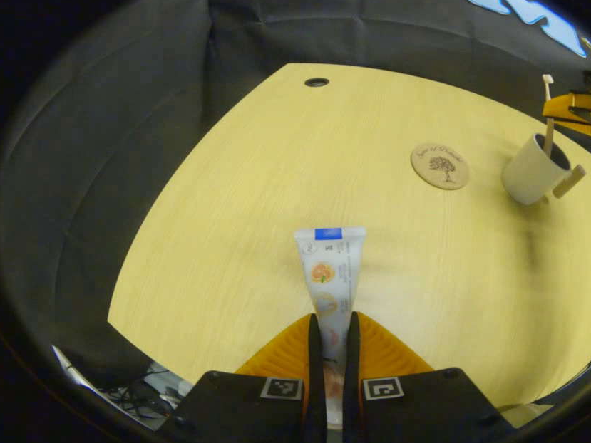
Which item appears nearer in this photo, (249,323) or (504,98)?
(249,323)

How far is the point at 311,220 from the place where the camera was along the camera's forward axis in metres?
0.291

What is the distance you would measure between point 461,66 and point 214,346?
0.868 metres

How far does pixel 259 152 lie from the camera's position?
1.189ft

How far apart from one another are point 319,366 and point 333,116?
16.83 inches

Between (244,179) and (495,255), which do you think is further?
(244,179)

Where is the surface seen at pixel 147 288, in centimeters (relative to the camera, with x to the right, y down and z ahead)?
(-23.3, 11.4, 28.1)

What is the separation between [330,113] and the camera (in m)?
0.388

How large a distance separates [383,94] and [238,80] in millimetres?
649

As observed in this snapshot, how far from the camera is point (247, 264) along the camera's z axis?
0.277 m

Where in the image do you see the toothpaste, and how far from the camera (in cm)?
(330,278), 11.3 cm

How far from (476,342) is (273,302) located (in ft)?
0.851

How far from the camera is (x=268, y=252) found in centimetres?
28.0

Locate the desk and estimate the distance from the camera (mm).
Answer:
[234, 242], 293 mm

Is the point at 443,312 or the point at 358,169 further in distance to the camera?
the point at 358,169

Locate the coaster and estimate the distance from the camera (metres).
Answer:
[440, 166], 0.296 metres

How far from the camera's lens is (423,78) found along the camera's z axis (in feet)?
1.416

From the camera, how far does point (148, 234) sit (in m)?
0.324

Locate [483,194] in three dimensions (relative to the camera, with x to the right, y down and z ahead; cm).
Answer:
(28.8, -4.7, 26.2)

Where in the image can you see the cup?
(532, 169)

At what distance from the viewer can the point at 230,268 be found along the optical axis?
0.910 ft
